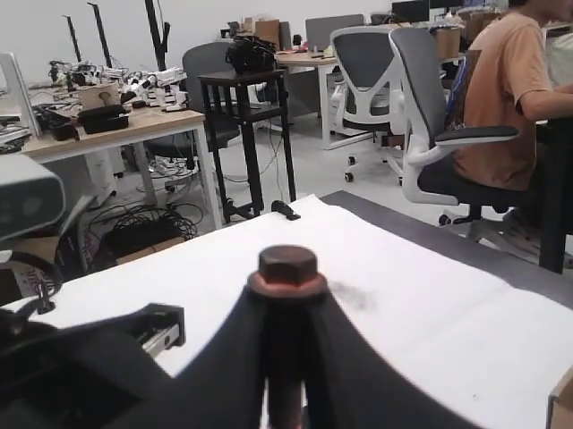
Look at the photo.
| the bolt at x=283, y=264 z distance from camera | 0.11 meters |
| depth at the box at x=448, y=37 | 3.11 meters |
